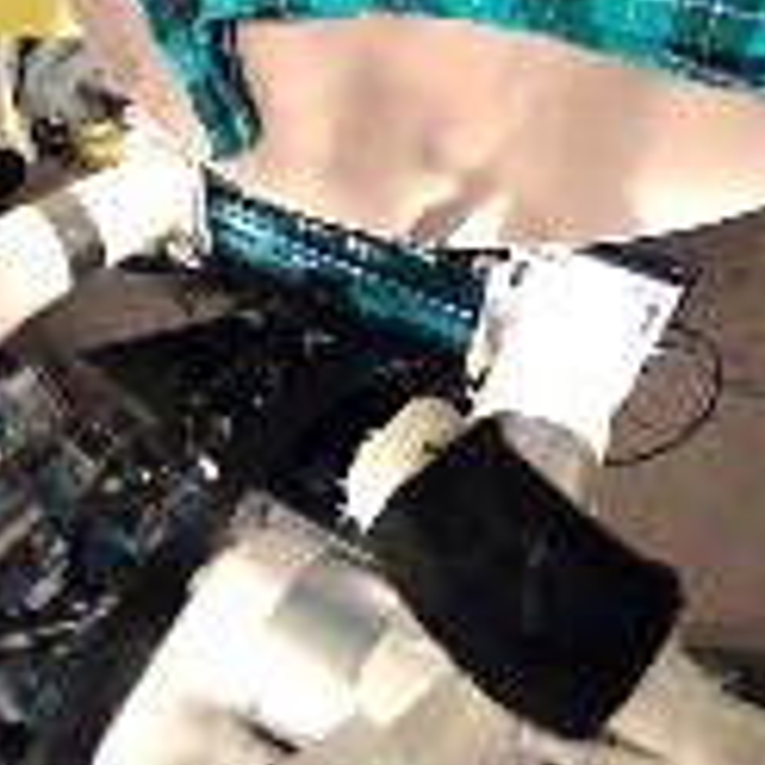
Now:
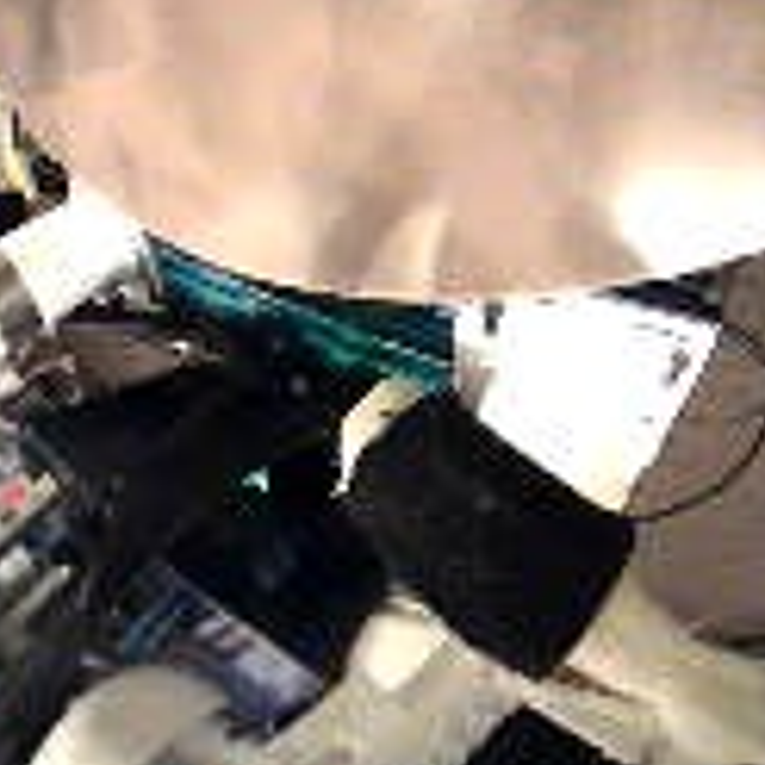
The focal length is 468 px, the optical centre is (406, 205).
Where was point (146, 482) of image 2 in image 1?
[218, 399]
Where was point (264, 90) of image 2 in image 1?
[396, 90]
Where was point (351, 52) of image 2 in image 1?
[471, 77]
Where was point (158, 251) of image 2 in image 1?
[211, 209]
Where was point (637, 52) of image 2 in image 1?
[647, 103]
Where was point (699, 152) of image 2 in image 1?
[675, 162]
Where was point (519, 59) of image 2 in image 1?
[580, 98]
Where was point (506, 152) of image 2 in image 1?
[563, 151]
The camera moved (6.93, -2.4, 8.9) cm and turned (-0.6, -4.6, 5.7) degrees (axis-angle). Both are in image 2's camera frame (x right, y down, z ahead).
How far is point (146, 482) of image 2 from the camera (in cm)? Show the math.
In image 1: (218, 399)
Lens distortion: too large to triangulate
Estimated depth: about 26.0 cm
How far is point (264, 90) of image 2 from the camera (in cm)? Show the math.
In image 1: (396, 90)
Lens distortion: small
Corrected for the turn = (396, 90) rotated by (0.6, 4.6, -5.7) degrees = (422, 84)
Parallax in x = 422 - 264 = 158 px
Pixels from centre = 422 - 406 = 16 px
Depth = (focal length * move right - pixels from centre * move ahead) / parallax = (468 * 6.93 - 16 * 8.9) / 158 = (3243.24 - 142.4) / 158 = 3100.84 / 158 = 19.6 cm
